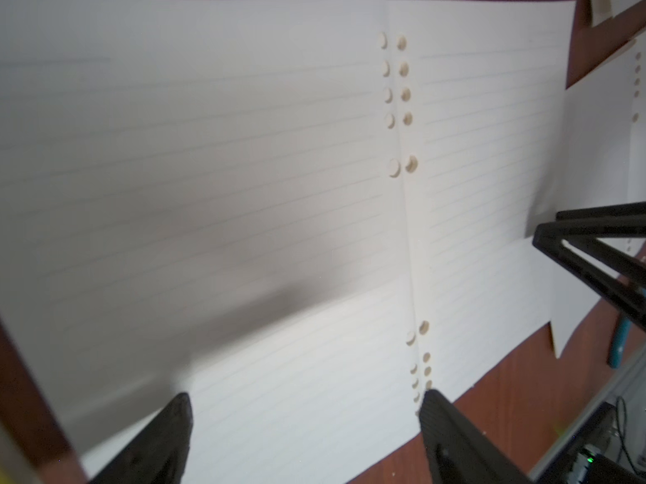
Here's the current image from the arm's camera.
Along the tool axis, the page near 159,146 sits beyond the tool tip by 1.1 in.
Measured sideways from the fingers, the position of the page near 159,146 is 1.9 in to the left.
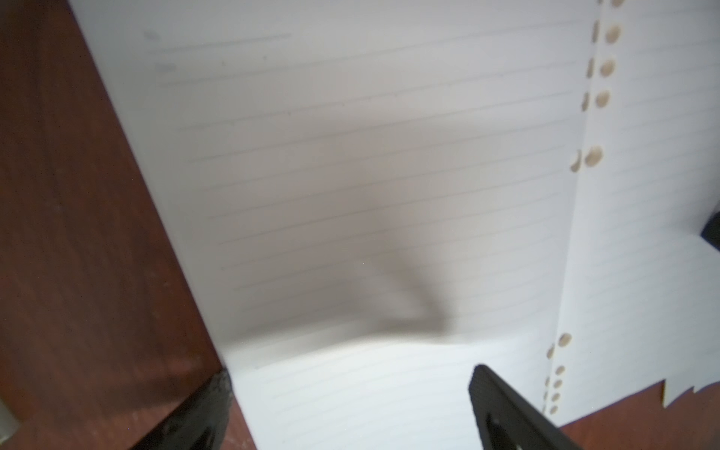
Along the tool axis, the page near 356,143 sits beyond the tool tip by 0.8 in.
